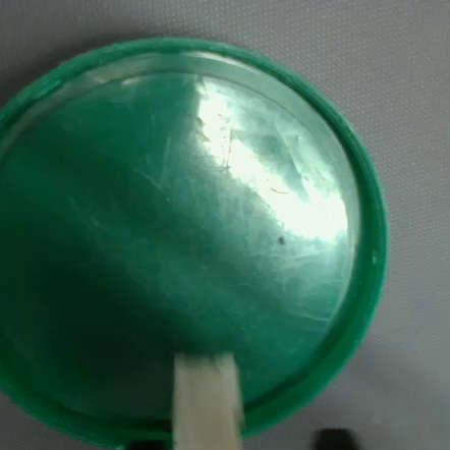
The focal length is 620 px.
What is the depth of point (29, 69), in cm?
11.8
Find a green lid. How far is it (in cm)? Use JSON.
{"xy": [91, 254], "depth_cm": 12.7}
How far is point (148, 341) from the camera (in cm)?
13.5
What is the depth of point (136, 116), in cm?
12.0
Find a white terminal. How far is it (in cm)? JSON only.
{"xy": [208, 413], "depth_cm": 11.8}
